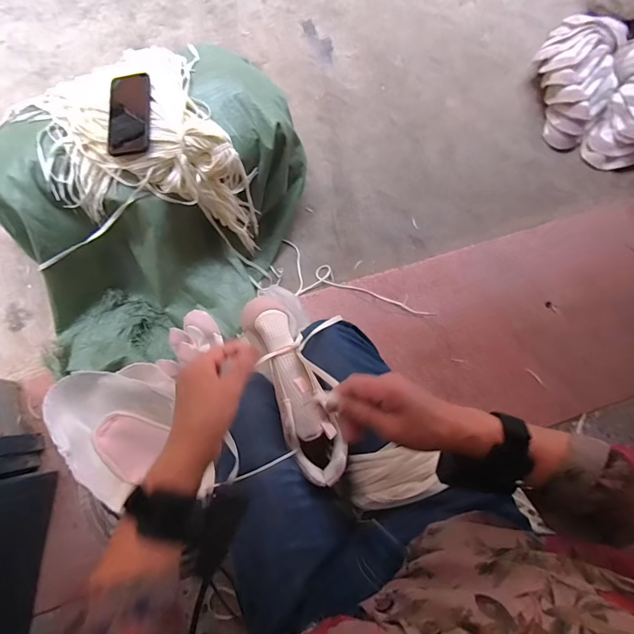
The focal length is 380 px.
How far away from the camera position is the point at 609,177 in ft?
3.824

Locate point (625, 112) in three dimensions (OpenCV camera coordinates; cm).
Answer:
(95.2, -63.1, 115.8)

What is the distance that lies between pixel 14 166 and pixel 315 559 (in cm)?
86.5

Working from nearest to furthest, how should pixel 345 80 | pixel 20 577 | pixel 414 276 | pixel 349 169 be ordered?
pixel 20 577
pixel 414 276
pixel 349 169
pixel 345 80

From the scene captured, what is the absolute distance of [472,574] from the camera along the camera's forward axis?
0.877 ft

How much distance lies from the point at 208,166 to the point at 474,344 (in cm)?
76.5

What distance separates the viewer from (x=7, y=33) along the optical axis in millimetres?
1290

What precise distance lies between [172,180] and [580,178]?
120.6cm

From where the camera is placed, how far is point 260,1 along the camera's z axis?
1367mm

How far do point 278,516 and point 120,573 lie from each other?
0.661 ft

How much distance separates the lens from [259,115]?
2.610 ft

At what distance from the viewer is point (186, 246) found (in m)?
0.838

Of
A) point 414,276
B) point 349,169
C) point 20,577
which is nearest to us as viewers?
point 20,577

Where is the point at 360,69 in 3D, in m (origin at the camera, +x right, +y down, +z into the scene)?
(0.146, -0.831, 1.258)

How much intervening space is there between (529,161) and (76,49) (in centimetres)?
156.4

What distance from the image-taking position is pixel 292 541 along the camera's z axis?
416 millimetres

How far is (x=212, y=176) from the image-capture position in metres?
0.744

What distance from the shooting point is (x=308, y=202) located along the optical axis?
3.519 feet

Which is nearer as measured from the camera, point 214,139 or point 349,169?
point 214,139

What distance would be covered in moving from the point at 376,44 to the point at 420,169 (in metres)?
0.539

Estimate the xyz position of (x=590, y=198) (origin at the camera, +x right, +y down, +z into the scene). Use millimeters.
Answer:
(836, -361, 1145)

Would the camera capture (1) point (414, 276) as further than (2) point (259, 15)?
No

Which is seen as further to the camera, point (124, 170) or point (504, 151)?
point (504, 151)
